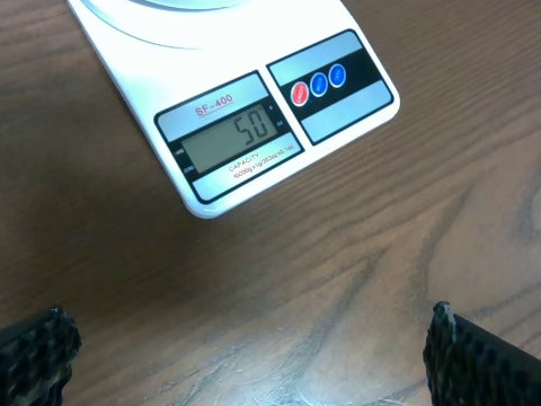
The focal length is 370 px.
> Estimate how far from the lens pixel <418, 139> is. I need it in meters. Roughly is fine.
around 0.25 meters
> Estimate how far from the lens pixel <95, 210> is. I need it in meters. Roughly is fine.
around 0.19 meters
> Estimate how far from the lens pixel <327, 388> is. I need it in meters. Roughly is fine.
around 0.19 meters
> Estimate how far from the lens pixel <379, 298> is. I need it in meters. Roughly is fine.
around 0.21 meters
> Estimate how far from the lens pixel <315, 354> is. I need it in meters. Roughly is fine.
around 0.19 meters
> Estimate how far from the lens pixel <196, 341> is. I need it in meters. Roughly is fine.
around 0.18 meters
